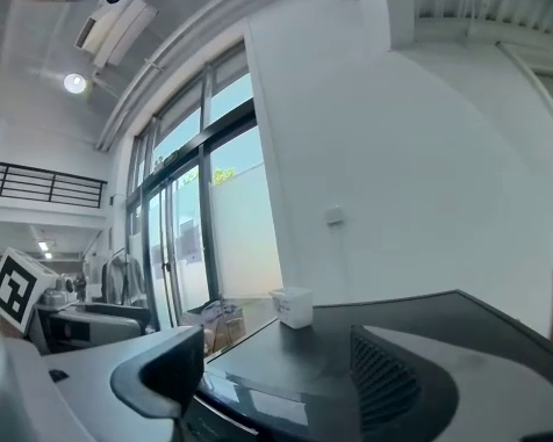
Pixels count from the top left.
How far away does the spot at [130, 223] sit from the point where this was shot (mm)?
3347mm

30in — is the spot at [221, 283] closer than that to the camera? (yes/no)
no

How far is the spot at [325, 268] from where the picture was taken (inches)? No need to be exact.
37in

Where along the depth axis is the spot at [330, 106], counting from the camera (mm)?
1070mm

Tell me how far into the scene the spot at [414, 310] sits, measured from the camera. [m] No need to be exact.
0.35m

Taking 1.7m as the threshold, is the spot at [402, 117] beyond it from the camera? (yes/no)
no

